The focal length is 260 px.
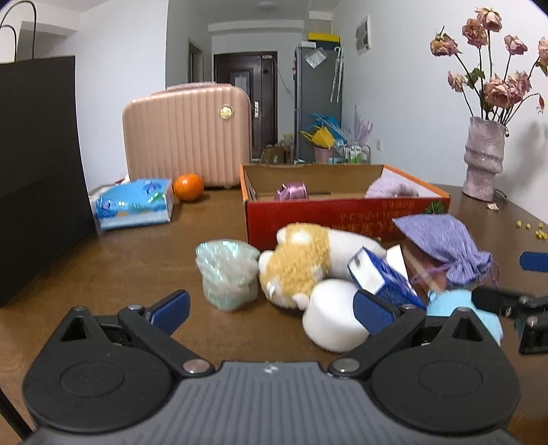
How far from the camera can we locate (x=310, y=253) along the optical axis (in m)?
0.236

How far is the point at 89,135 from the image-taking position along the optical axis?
7.884 feet

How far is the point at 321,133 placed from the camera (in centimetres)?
259.2

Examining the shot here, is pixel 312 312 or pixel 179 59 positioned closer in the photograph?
pixel 312 312

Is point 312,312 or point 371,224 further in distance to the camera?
point 371,224

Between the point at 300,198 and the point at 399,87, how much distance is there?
5.183 feet

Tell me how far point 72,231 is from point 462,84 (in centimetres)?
99.9

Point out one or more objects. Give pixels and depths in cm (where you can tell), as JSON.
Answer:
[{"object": "purple drawstring pouch", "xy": [442, 243], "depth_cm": 22.5}, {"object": "purple ribbon", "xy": [291, 191], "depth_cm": 36.4}, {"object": "pink suitcase", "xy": [187, 137], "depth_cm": 51.7}, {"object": "yellow-and-white plush dog", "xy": [301, 264], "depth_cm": 22.3}, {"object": "black paper bag", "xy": [38, 171]}, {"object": "blue tissue pack", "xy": [135, 204], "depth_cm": 38.3}]

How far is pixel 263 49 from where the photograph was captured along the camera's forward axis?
12.621ft

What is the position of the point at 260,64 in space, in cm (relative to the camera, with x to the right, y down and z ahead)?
(-23.0, -304.6, 402.6)

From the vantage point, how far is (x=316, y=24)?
2806mm

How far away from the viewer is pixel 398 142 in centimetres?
150.5

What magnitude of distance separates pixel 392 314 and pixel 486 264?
0.174 meters

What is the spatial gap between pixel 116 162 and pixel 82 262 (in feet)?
9.562

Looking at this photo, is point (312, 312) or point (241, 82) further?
point (241, 82)

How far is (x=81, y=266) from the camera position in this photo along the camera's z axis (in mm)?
289

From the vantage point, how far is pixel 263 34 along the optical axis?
3.677 m

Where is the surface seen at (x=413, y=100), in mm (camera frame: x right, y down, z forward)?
(851, -779, 1238)
